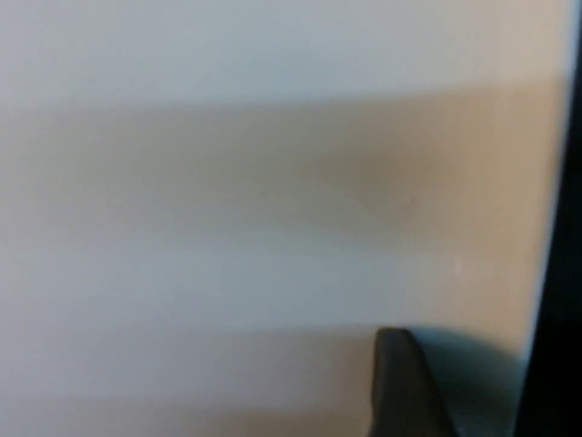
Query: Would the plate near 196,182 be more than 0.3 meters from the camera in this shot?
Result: no
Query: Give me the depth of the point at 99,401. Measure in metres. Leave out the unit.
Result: 0.138
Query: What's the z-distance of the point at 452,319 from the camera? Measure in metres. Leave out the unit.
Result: 0.121
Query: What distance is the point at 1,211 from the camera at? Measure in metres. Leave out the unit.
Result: 0.133
